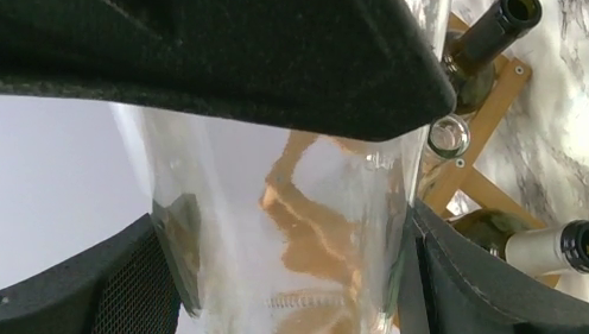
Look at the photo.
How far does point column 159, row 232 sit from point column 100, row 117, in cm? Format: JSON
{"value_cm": 66.4}

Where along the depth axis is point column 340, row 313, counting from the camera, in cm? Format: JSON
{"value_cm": 11.2}

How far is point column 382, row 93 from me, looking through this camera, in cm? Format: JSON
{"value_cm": 6.5}

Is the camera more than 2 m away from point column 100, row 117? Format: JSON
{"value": false}

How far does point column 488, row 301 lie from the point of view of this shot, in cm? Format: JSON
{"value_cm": 7.5}

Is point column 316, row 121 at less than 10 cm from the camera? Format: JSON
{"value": true}

